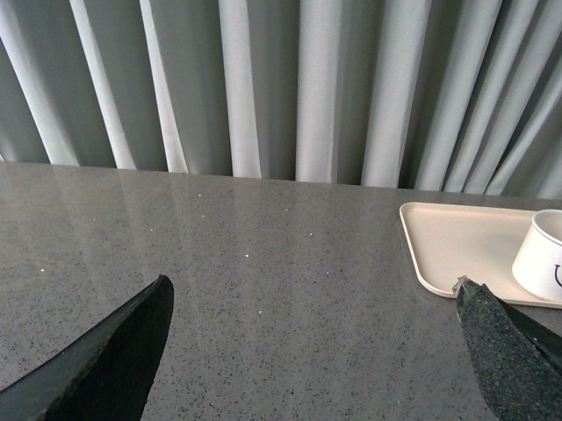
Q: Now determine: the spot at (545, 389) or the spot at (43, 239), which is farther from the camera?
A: spot at (43, 239)
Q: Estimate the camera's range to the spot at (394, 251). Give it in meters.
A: 0.507
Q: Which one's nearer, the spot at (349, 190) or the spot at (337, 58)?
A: spot at (337, 58)
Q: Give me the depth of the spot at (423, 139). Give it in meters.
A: 0.651
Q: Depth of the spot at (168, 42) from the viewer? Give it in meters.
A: 0.560
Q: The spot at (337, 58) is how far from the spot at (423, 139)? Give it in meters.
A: 0.228
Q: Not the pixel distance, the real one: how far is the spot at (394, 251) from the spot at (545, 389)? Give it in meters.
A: 0.452
